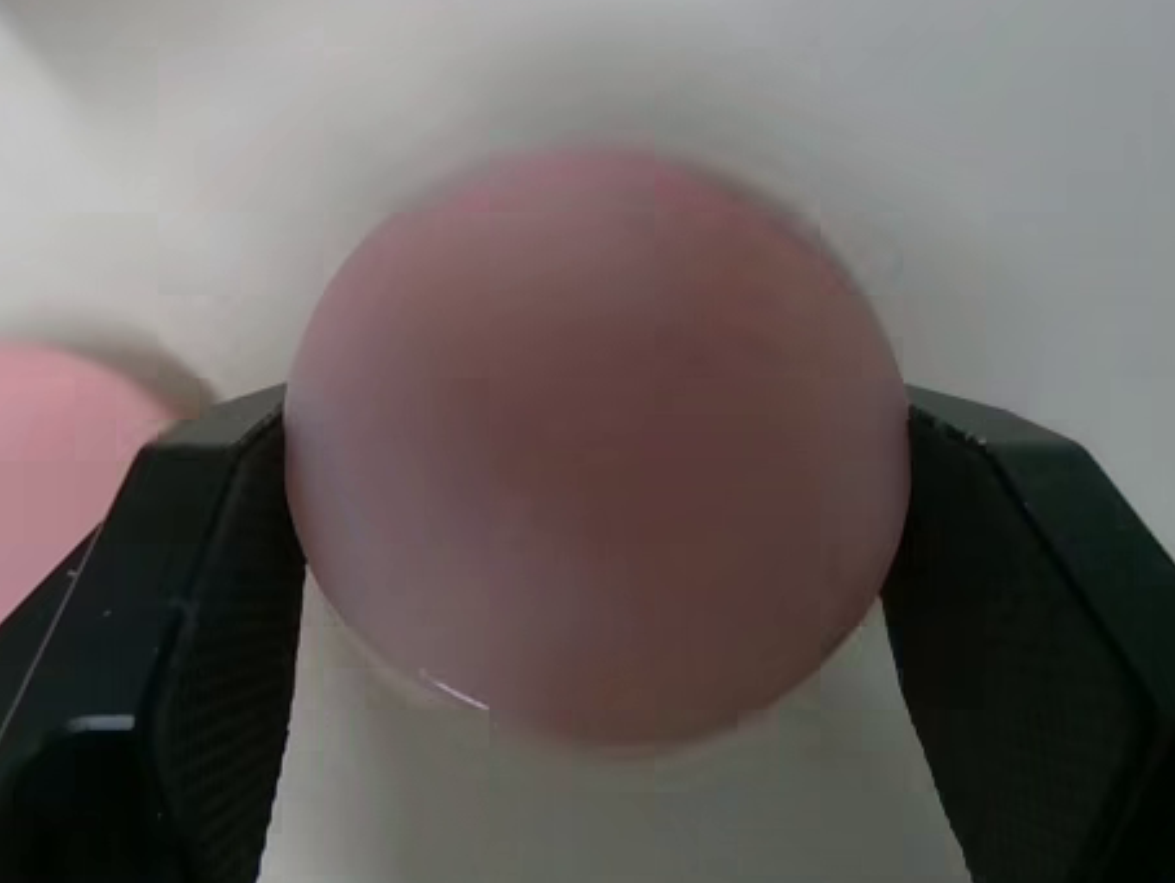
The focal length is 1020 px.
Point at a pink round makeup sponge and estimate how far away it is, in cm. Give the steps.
Position in the image: (601, 413)
Opposite edges: (310, 322), (888, 563)
Apparent size = √((888 - 310)² + (563 - 322)²) = 626 px
True size ≈ 4.9 cm
Depth = focal length × true size / apparent size = 1020 × 4.9 / 626 = 8.0 cm
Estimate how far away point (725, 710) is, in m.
0.071
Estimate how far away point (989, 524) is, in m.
0.069
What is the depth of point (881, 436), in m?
0.080
